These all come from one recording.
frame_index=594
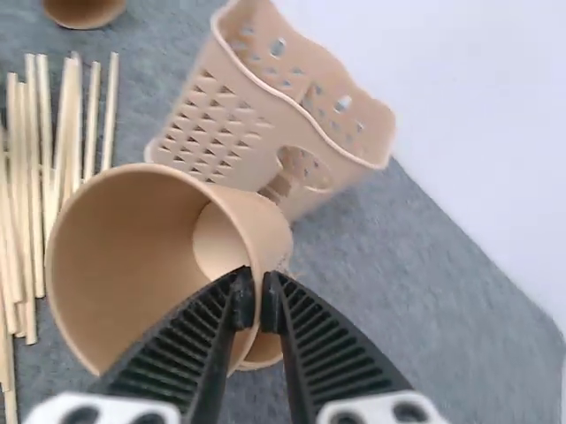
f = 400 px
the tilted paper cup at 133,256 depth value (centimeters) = 17.9
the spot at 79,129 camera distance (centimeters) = 32.4
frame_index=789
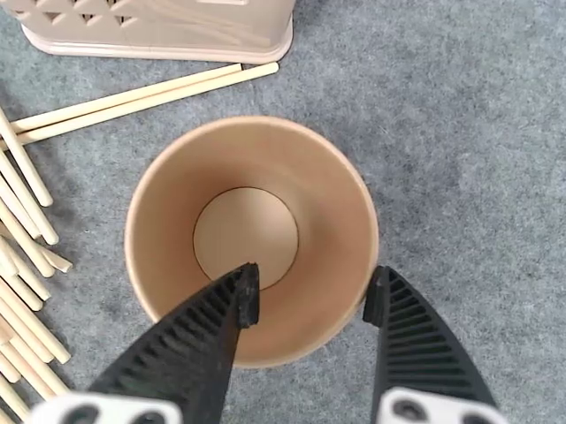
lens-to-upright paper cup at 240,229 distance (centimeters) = 19.2
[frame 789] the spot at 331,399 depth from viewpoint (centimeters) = 22.3
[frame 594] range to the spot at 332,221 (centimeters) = 45.2
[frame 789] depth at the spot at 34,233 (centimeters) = 20.1
